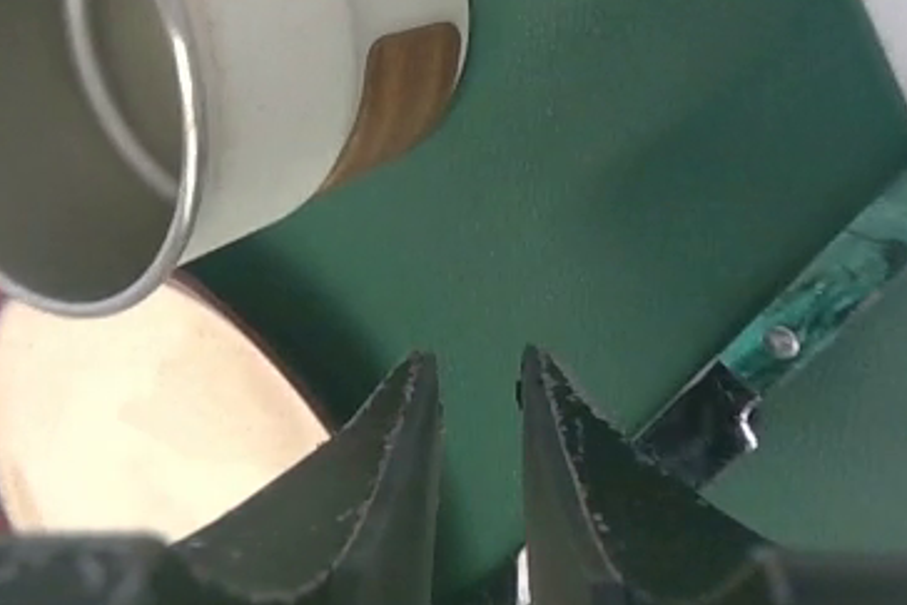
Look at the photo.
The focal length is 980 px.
Q: Would lifting the cup straight up in the picture leave it on the left side of the image?
A: Yes.
Q: Which side edge of the image is the cup not close to, left or right?
A: Right.
